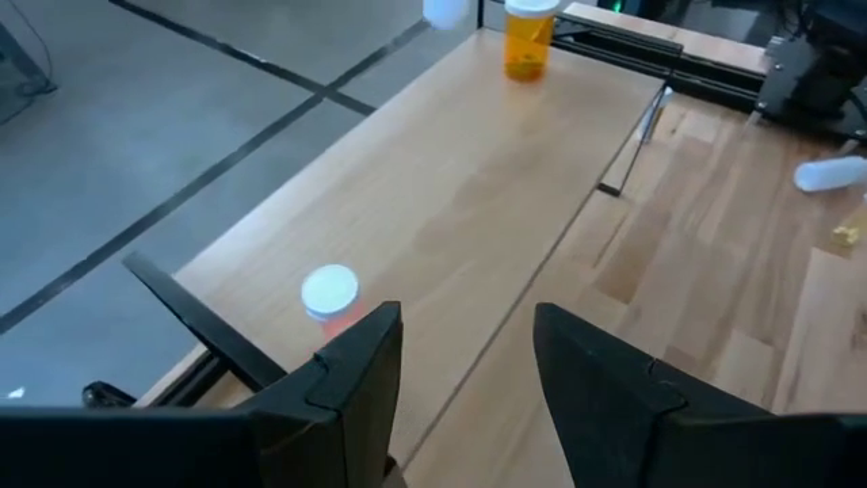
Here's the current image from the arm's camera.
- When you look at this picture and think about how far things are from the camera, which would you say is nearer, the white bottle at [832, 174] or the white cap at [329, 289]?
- The white cap.
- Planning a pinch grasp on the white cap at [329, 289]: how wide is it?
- 1 inch.
